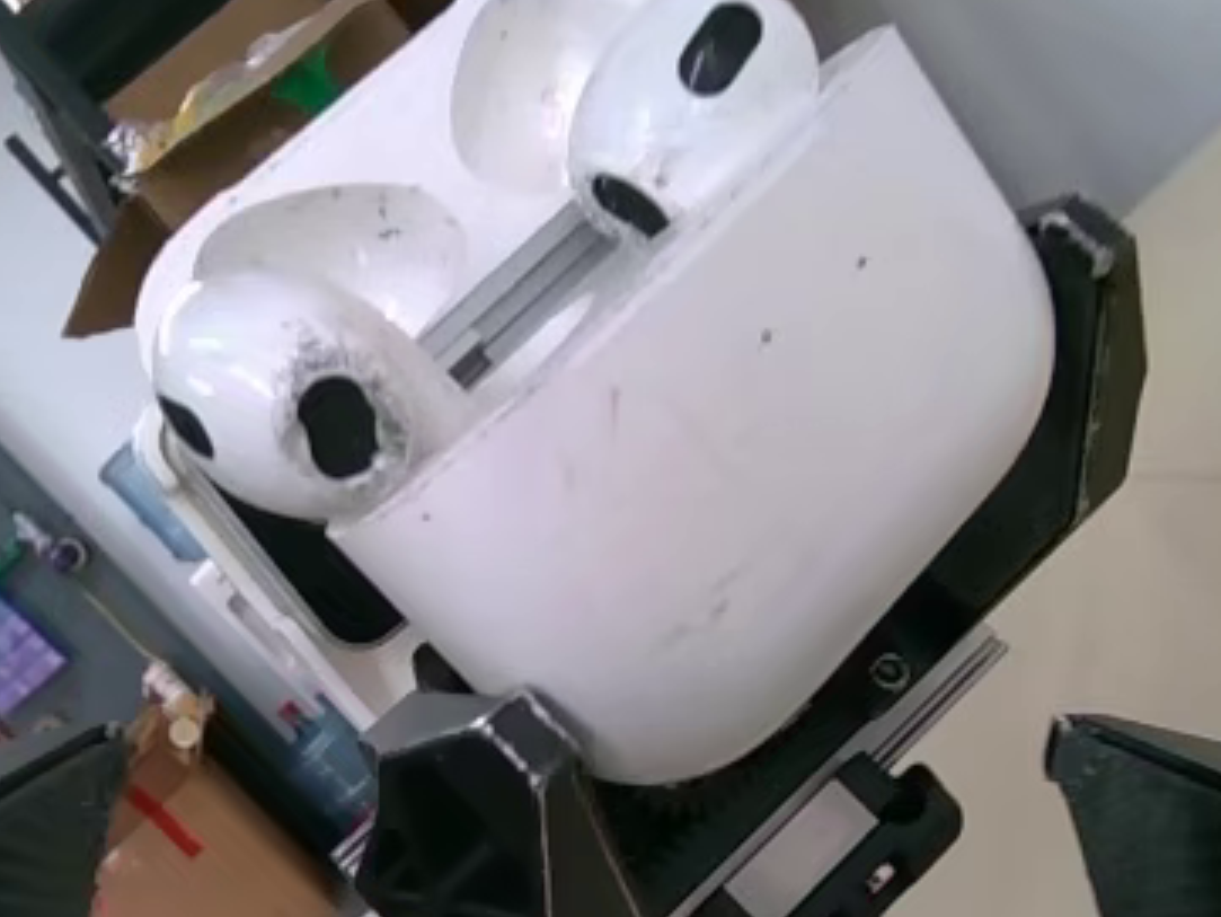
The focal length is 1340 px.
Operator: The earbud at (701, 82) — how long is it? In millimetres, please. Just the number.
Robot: 18
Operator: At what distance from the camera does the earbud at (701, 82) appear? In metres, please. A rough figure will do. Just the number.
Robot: 0.08
